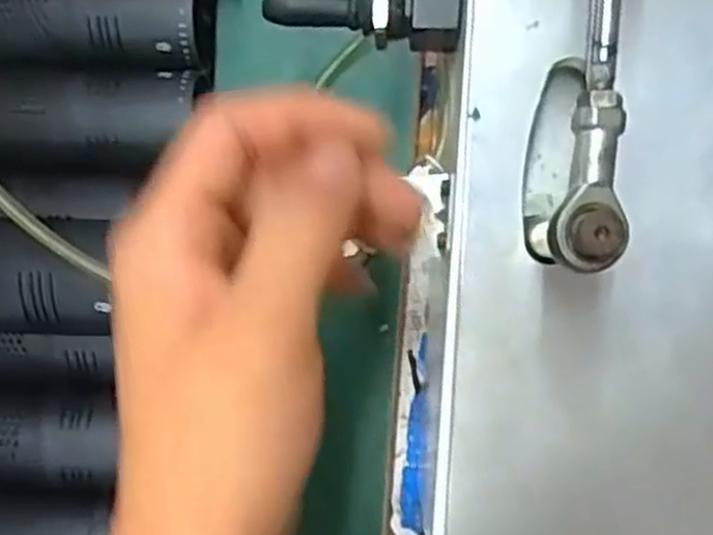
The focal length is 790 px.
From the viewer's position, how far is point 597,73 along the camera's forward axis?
0.802 ft

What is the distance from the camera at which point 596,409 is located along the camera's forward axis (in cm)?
29.2

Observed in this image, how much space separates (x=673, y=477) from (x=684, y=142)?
121 millimetres

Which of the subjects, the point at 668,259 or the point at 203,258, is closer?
the point at 203,258

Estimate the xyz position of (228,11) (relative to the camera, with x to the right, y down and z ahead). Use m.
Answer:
(-0.073, -0.144, 0.455)

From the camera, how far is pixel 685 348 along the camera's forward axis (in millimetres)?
293

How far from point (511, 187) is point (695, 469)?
120 millimetres

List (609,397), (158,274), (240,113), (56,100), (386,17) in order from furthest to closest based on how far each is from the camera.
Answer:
(56,100), (386,17), (609,397), (240,113), (158,274)

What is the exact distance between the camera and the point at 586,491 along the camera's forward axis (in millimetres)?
287

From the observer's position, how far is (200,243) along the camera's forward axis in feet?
0.637

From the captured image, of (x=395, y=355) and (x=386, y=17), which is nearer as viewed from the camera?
(x=386, y=17)

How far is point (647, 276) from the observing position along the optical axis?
296 mm

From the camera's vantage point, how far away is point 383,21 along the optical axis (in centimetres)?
35.0

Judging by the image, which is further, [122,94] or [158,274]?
[122,94]

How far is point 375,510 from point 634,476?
0.182 m

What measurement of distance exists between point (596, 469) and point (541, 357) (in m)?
0.044

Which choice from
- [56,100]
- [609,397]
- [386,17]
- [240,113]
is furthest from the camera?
[56,100]

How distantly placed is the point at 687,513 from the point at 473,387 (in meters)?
0.086

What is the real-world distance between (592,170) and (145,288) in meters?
0.136

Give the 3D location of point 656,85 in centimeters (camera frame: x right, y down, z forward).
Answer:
(10.9, -6.6, 30.2)

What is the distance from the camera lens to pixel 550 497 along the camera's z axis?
0.287 m

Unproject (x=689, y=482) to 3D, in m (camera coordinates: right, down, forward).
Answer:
(0.118, 0.077, 0.287)

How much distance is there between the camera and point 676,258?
0.296m
